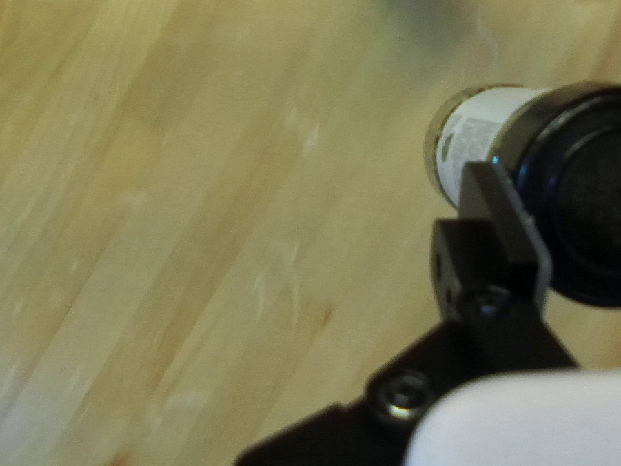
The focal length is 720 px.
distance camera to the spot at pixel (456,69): 343 millimeters
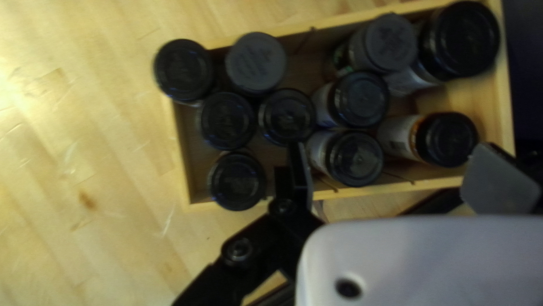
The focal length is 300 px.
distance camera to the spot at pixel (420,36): 224 millimeters
